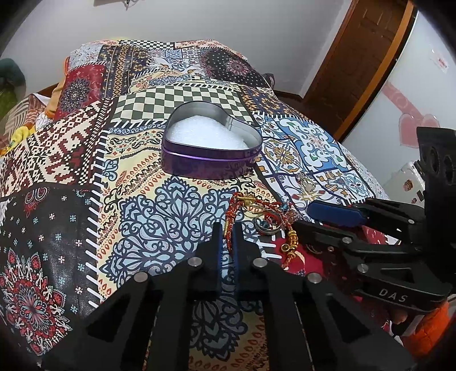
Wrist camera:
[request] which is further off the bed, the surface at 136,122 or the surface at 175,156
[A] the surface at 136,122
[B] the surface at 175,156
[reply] [B] the surface at 175,156
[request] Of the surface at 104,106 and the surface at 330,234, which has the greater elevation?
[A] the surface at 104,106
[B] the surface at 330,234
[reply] [B] the surface at 330,234
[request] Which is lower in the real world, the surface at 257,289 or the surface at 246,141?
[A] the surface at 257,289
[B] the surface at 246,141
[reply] [B] the surface at 246,141
